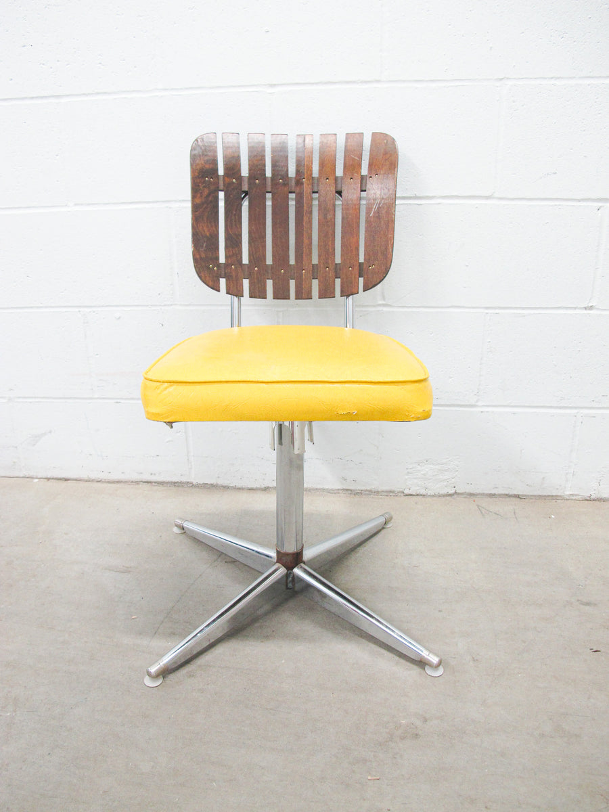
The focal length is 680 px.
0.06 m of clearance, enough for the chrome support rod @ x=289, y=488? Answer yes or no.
Yes

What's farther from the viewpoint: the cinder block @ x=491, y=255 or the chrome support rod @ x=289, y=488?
The cinder block

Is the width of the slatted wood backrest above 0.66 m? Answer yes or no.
No

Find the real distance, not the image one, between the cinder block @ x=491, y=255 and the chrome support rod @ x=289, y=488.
Roughly 0.636 m

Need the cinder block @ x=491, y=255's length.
Roughly 0.403 m

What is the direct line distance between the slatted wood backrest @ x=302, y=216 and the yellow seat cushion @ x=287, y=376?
Roughly 0.430 m

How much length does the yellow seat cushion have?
Roughly 0.370 m

